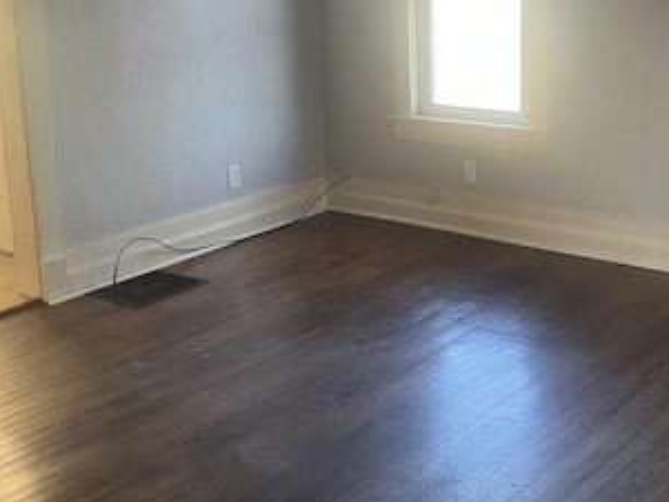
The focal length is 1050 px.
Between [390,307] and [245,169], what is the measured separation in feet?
4.75

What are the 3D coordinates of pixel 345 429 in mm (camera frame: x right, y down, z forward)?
(40, 576, 3450)

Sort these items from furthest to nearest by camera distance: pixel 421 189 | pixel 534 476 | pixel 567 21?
pixel 421 189, pixel 567 21, pixel 534 476

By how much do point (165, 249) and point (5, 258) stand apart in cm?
84

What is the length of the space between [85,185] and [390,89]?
1.73 meters

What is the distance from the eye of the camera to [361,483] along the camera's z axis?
312 cm

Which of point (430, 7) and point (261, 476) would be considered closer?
point (261, 476)

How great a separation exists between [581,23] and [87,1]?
2246 millimetres

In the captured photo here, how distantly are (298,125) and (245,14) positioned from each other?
0.74m

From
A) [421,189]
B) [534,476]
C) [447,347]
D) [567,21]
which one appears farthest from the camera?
[421,189]

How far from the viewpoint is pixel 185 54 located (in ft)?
16.9

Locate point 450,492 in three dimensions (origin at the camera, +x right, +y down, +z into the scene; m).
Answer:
(0.34, 0.69, 3.04)

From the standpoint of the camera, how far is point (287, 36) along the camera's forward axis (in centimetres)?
565

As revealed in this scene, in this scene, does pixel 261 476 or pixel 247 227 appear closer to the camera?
pixel 261 476

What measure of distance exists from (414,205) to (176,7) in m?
1.65

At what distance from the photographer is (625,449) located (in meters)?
3.22

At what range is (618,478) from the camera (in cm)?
306

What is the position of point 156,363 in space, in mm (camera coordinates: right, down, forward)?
(-666, 419, 4071)

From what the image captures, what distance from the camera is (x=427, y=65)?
5.52 meters

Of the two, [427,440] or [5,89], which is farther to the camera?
[5,89]

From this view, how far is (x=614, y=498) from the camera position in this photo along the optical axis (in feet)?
9.69

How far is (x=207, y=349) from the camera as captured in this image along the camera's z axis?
417 cm

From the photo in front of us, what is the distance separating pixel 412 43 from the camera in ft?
17.9
